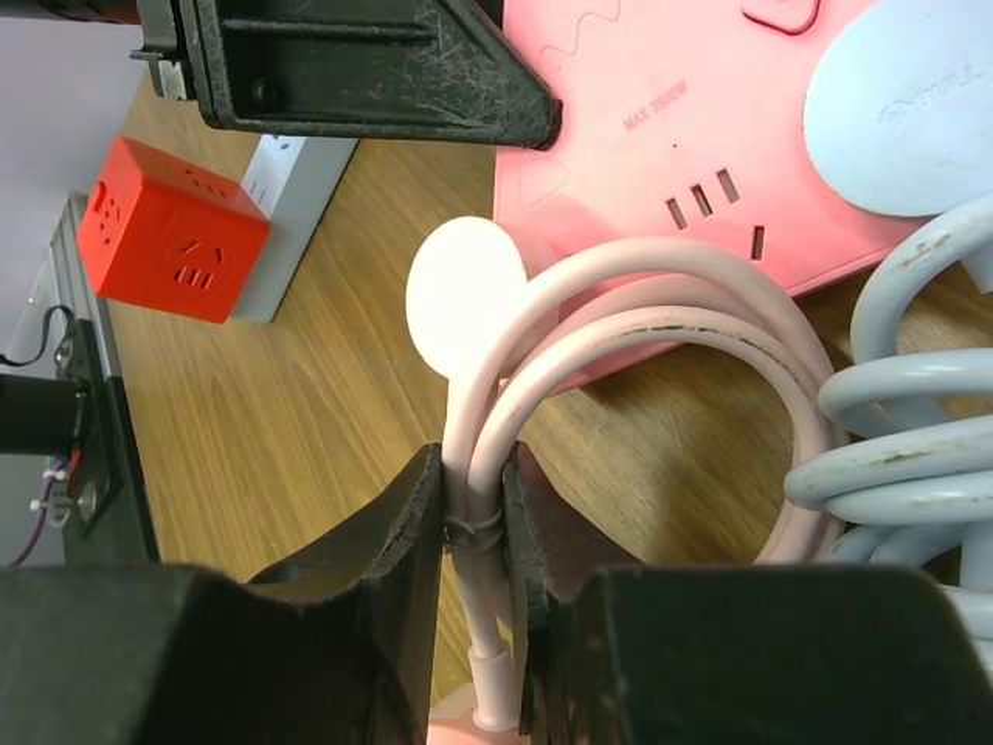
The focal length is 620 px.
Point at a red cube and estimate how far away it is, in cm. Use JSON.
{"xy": [171, 236], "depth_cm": 26.8}
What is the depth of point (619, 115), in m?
0.144
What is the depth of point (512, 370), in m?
0.131
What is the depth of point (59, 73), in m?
0.574
